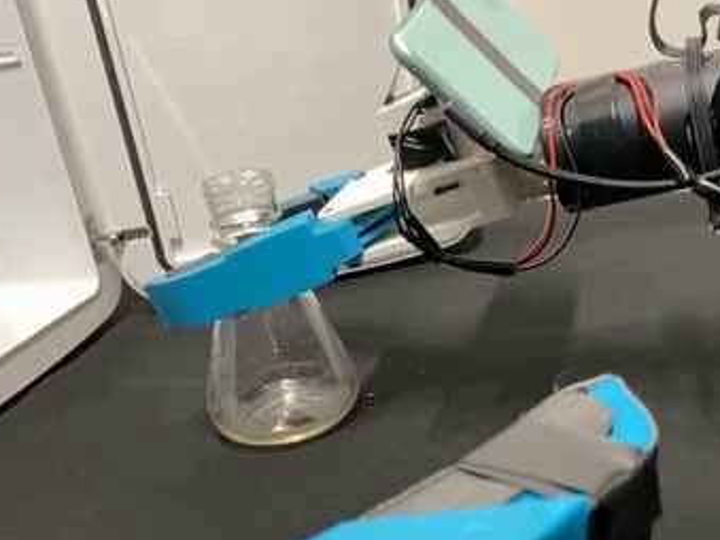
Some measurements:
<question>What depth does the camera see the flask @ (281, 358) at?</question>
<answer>Approx. 48.8 centimeters.</answer>
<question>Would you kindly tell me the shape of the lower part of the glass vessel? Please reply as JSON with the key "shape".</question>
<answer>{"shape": "conical"}</answer>
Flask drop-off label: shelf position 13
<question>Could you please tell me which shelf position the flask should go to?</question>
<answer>The flask should go to shelf position 13.</answer>
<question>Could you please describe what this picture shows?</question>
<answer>A robotic gripper with blue fingers is holding a clear glass flask over a dark work surface, next to a white piece of equipment, with another blue and grey gripper finger in the foreground.</answer>
